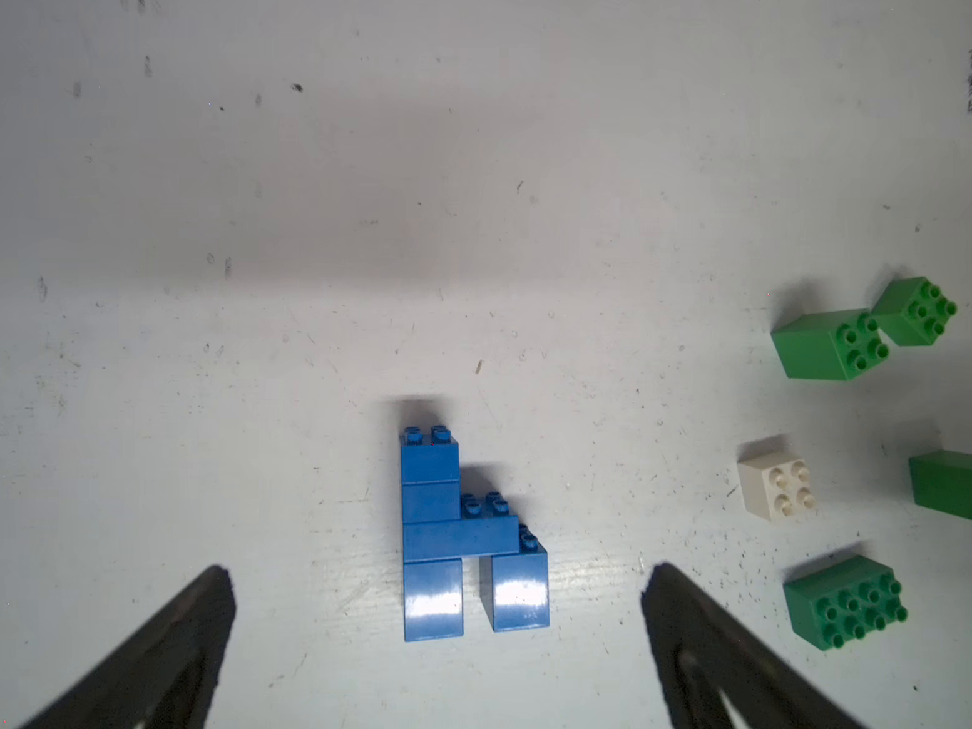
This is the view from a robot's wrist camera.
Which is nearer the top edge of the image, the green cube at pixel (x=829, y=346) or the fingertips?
The green cube at pixel (x=829, y=346) is nearer the top of the image than the fingertips.
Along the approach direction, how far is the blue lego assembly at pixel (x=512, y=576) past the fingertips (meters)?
That'd be 0.088 meters.
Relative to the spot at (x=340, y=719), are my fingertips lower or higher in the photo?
In the photo, the fingertips appear higher than the spot at (x=340, y=719).
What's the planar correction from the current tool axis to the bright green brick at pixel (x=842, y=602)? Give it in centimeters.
The gripper should go 25.7 centimeters right and 16.9 centimeters down.
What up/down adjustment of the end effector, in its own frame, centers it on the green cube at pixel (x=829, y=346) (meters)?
The up/down move of the end effector in its own frame that lines it up with the green cube at pixel (x=829, y=346) is 0.028 meters down.
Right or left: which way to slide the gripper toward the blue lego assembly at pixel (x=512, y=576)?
Going by the photo, right.
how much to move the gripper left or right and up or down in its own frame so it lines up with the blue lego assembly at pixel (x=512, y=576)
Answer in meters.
In gripper coordinates, pointing the fingers straight at the blue lego assembly at pixel (x=512, y=576) calls for a shift of 0.041 meters right and 0.120 meters down.
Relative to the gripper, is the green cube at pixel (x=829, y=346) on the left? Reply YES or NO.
NO
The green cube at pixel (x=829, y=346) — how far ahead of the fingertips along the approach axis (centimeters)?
Something like 16.4 centimeters.
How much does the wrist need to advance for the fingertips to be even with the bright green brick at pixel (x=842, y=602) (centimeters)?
10.7 centimeters in the pointing direction.
